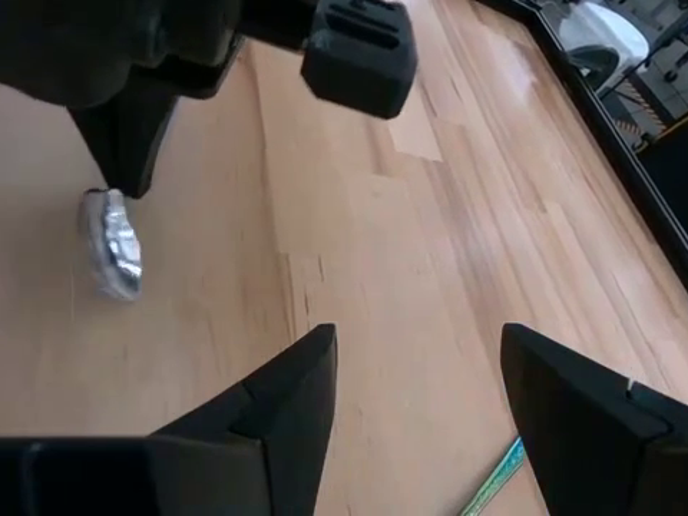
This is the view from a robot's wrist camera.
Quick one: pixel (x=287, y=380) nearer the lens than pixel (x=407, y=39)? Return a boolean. true
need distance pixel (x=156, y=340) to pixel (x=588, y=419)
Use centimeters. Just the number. 15.6
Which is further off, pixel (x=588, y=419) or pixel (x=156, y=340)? pixel (x=156, y=340)
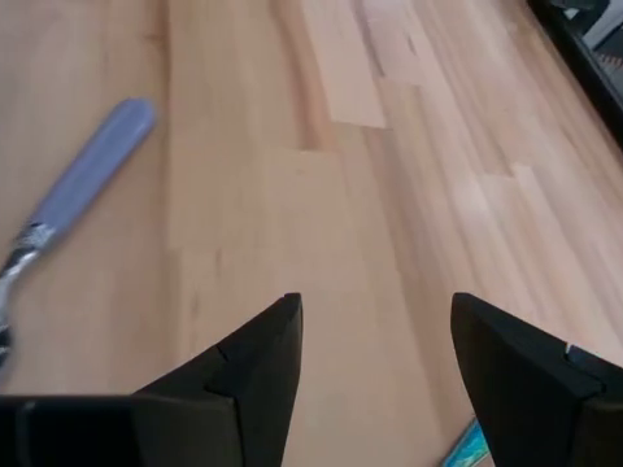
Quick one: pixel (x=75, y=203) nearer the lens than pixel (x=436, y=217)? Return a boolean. true
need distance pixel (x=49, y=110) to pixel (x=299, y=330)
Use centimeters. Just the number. 18.2
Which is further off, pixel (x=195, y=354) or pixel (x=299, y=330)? pixel (x=195, y=354)
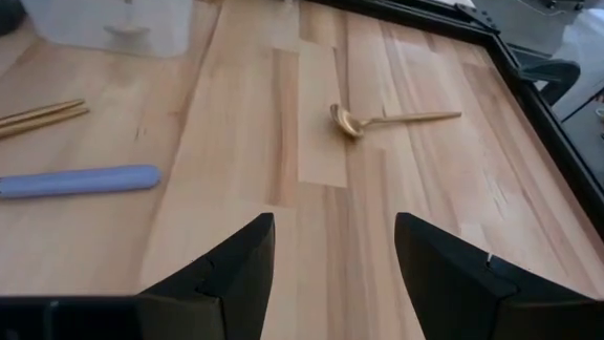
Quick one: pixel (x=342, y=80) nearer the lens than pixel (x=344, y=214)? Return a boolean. false
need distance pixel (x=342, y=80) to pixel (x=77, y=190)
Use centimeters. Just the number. 26.1
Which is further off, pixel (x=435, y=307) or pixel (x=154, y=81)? pixel (x=154, y=81)
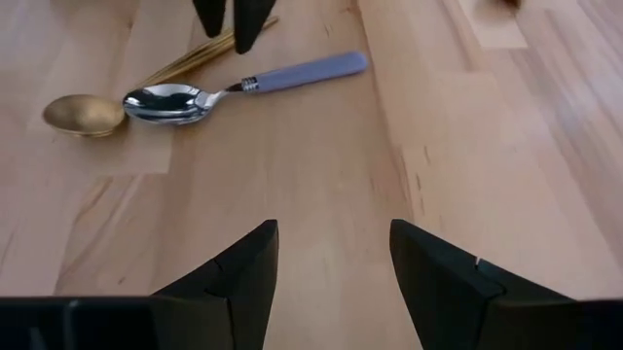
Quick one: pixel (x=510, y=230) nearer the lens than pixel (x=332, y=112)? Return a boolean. true
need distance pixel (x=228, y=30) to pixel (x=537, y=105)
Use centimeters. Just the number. 23.8
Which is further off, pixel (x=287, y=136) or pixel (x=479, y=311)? pixel (x=287, y=136)
